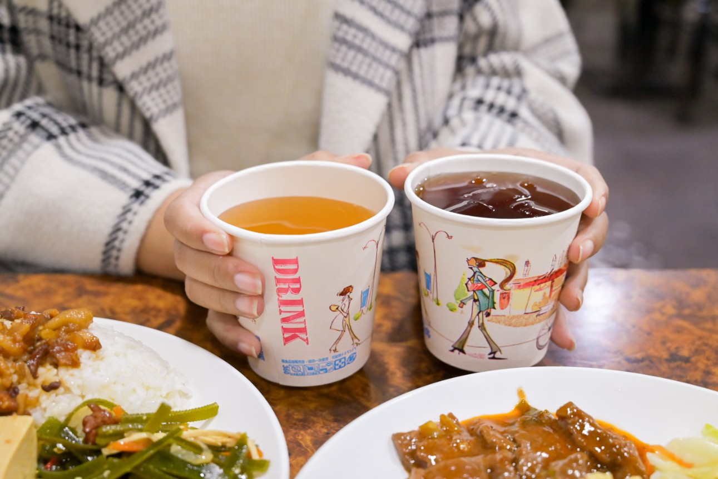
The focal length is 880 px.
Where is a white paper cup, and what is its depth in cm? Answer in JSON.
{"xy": [310, 270], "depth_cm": 35.8}
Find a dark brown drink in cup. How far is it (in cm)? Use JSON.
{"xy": [496, 194], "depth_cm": 39.2}
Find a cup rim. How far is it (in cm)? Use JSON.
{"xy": [298, 237], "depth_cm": 34.9}
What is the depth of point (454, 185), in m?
0.402
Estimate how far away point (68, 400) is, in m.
0.355
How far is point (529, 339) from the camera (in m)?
0.388
